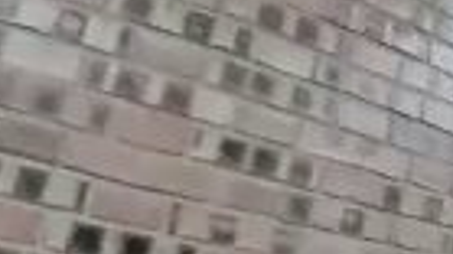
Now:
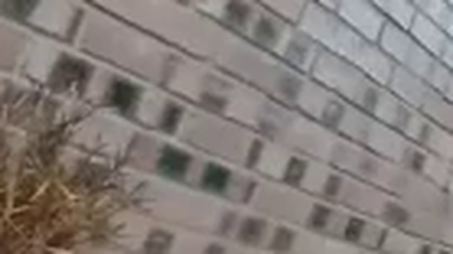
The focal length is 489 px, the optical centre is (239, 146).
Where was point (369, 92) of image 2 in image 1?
[389, 191]
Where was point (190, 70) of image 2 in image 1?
[196, 213]
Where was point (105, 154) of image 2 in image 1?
out of view
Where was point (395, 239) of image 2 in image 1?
out of view
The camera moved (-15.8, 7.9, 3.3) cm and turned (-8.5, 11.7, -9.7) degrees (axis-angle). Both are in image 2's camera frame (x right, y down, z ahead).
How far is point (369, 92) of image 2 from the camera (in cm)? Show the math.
In image 1: (389, 191)
Lens distortion: small
With the camera's turn undone = (389, 191) rotated by (8.5, -11.7, 9.7) degrees = (281, 133)
Shift in x = 281 - 369 = -88 px
Pixels from centre = 281 - 239 = 42 px
Depth = (focal length × move right - pixels from centre × move ahead) / shift = (489 × (-15.8) - 42 × 3.3) / (-88) = (-7726.2 - 138.6) / (-88) = -7864.8 / (-88) = 89.4 cm
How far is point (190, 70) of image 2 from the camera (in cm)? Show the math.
In image 1: (196, 213)
Lens distortion: small
With the camera's turn undone = (196, 213) rotated by (8.5, -11.7, 9.7) degrees = (88, 124)
Shift in x = 88 - 190 = -102 px
Pixels from centre = 88 - 239 = -151 px
Depth = (focal length × move right - pixels from centre × move ahead) / shift = (489 × (-15.8) - (-151) × 3.3) / (-102) = (-7726.2 - (-498.3)) / (-102) = -7227.9 / (-102) = 70.9 cm
